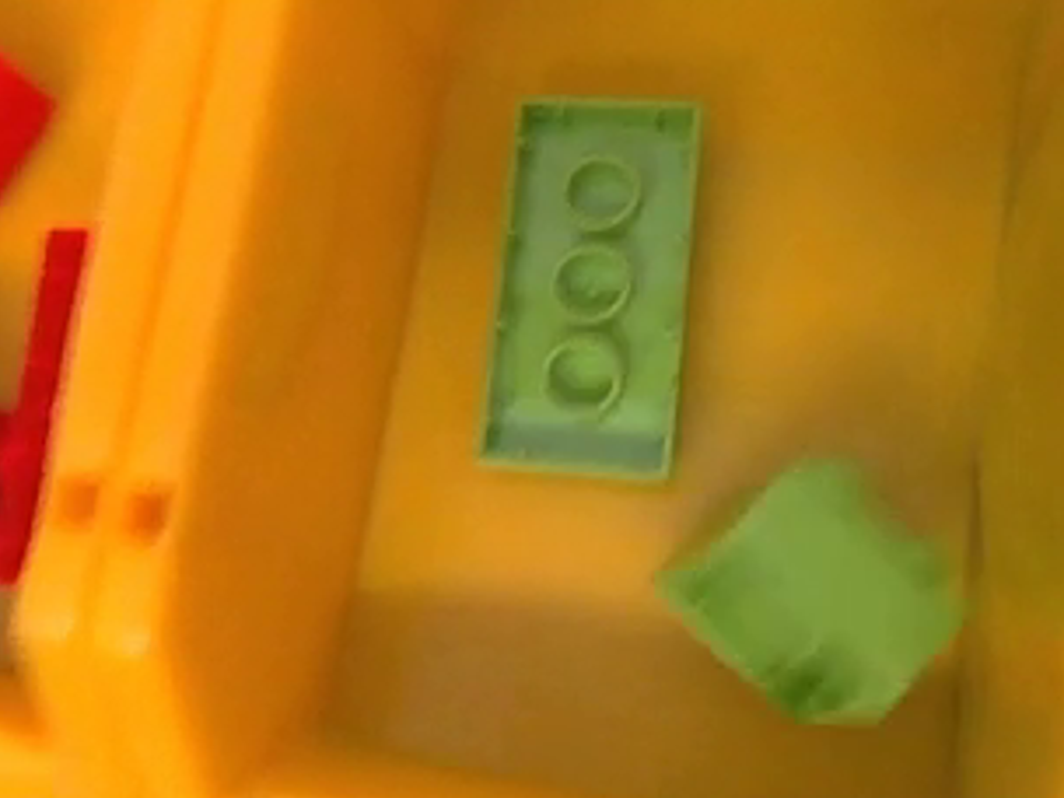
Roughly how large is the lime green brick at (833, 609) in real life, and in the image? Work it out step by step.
True span ≈ 3.4 cm
Endpoints: (738, 514), (909, 685)
Apparent span = √((909 − 738)² + (685 − 514)²) = 242 px
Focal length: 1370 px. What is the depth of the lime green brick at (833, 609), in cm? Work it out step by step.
Distance from the camera = focal length × true span / apparent span = 1370 × 3.4 / 242 = 19.2 cm
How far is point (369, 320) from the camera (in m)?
0.226
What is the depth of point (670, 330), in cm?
22.3
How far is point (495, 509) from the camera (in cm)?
23.5
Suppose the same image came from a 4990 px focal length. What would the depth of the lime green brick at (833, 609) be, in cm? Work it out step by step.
Distance from the camera = focal length × true span / apparent span = 4990 × 3.4 / 242 = 70.1 cm
